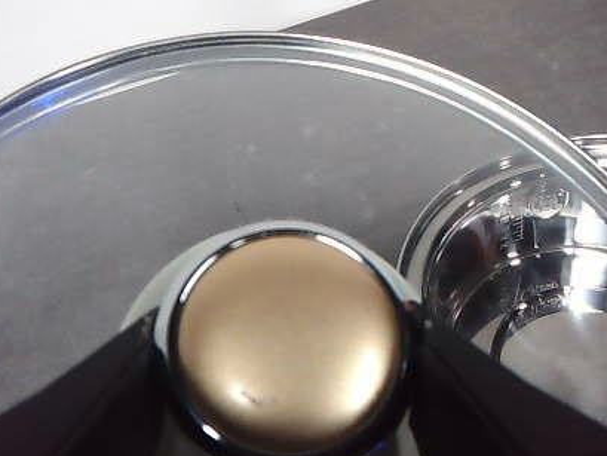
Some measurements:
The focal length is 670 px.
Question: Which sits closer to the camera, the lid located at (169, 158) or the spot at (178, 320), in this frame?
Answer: It looks like the spot at (178, 320) is nearer.

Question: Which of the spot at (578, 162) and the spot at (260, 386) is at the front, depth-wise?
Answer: Should be the spot at (260, 386).

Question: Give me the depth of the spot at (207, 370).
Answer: About 0.103 m from the camera.

